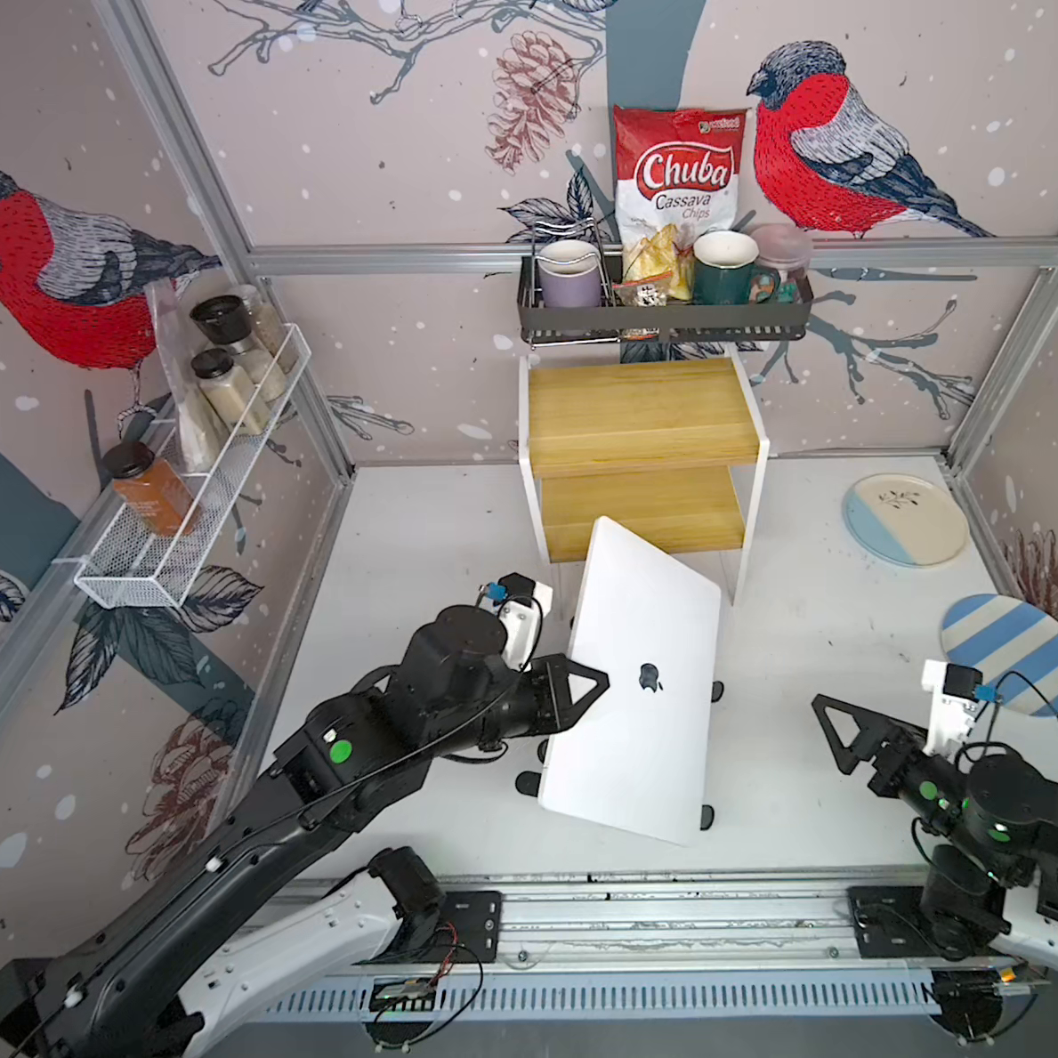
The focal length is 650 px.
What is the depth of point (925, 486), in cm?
118.1
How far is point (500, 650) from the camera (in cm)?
48.8
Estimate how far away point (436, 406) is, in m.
1.175
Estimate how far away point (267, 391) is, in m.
0.855
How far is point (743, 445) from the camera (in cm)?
79.6
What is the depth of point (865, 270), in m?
1.017
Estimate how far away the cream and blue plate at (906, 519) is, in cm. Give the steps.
Opposite edges: (845, 519), (966, 519)
Actual size ≈ 21.5 cm
Size in the image = 966 − 845 = 121 px
Depth = focal length × actual size / size in the image = 650 × 21.5 / 121 = 115.5 cm
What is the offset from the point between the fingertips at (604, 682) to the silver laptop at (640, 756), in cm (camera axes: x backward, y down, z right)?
-2.8, 8.5, 3.7
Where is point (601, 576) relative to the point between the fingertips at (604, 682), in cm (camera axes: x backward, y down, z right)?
-3.1, -10.5, -0.3
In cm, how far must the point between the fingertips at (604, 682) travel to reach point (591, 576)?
11.0
